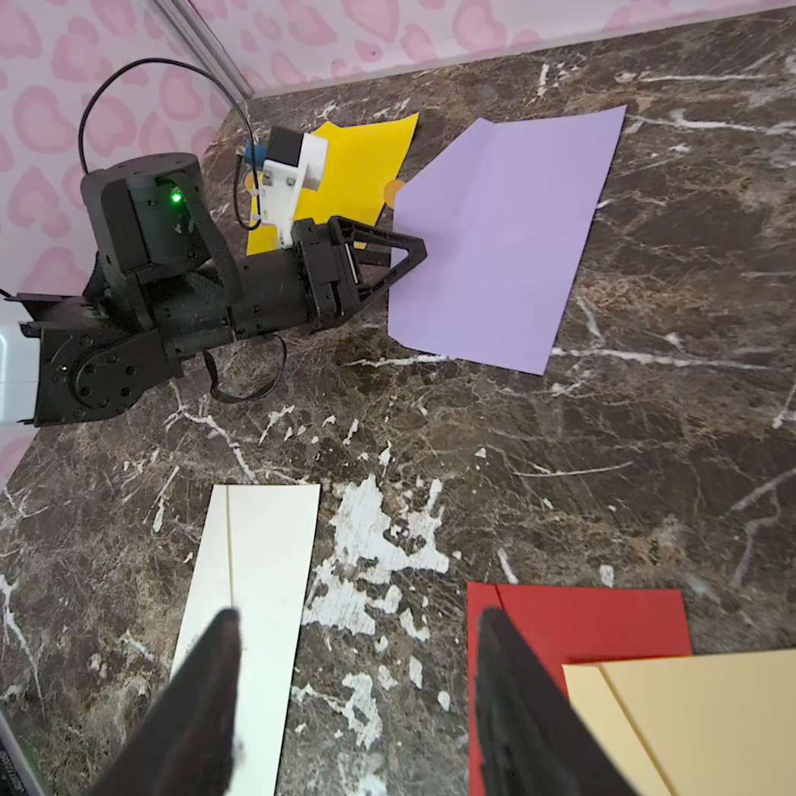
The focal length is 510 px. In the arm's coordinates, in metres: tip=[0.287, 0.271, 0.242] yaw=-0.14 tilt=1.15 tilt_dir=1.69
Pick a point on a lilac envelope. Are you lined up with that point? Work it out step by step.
Lilac envelope: at (498, 204)
Where the gripper would land if lowered straight down: (578, 705)
Offset right in the image ≈ 0.015 m (measured in the arm's xy plane; from this camera angle, the point appears left of the landing spot)
Offset up in the image ≈ 0.325 m
Image right, in the arm's axes = (cos(yaw), sin(yaw)) = (cos(-0.14), sin(-0.14)) = (0.990, -0.140)
Image up, in the arm's axes = (-sin(yaw), cos(yaw)) = (0.140, 0.990)
Move = offset right × image right + offset up × image up = 0.015 × (0.990, -0.140) + 0.325 × (0.140, 0.990) = (0.060, 0.320) m
New position = tip + move = (0.287, 0.271) + (0.060, 0.320) = (0.347, 0.591) m
Length of the move = √(0.060² + 0.320²) = 0.326 m
Lined up (within 0.02 m)? 0.326 ≥ 0.02, so no
